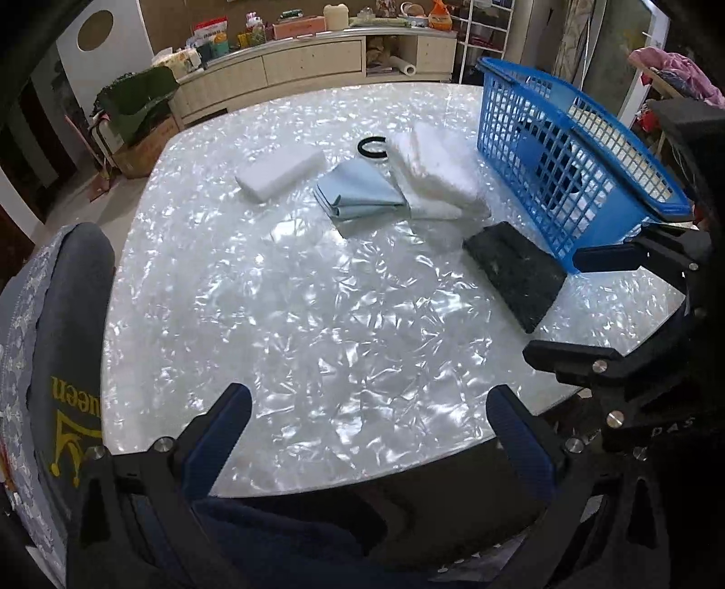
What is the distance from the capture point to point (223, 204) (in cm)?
27.6

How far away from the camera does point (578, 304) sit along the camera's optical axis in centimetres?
21.7

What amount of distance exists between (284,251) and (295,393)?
127 mm

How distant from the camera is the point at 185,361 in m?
0.198

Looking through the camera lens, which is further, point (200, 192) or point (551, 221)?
point (200, 192)

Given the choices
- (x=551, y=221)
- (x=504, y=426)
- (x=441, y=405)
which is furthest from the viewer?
(x=551, y=221)

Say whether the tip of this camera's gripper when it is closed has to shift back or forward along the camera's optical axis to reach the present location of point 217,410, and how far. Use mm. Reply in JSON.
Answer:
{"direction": "back", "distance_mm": 49}

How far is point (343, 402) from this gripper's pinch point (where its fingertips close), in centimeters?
6.9

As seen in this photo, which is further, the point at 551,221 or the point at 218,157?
the point at 218,157

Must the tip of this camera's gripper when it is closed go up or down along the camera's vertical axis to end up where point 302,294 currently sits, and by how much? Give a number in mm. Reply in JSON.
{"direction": "up", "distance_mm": 42}

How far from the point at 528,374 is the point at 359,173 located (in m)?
0.256

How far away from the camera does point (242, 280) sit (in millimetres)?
231

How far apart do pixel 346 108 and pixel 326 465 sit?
47.3 cm

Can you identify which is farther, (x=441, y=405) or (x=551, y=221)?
(x=551, y=221)

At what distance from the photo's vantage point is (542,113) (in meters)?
0.162

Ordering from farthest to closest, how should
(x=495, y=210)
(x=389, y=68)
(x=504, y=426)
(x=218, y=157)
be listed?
1. (x=389, y=68)
2. (x=218, y=157)
3. (x=495, y=210)
4. (x=504, y=426)

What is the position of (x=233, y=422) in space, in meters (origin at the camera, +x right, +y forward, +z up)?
(-0.050, 0.088, -0.044)

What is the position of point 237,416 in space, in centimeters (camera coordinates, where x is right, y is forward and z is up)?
(-4.9, 9.1, -4.3)

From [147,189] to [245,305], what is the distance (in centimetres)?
31.8

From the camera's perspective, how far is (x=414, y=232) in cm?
25.1

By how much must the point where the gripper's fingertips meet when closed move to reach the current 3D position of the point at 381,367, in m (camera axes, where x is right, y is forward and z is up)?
(0.011, 0.068, -0.012)

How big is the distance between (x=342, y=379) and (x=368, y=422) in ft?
0.119

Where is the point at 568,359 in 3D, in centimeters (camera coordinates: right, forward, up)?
(8.5, 9.2, -2.4)

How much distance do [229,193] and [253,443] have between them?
0.891 feet

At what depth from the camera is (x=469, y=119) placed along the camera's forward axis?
361 mm

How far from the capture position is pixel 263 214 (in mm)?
266

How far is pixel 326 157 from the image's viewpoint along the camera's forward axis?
30.5 cm
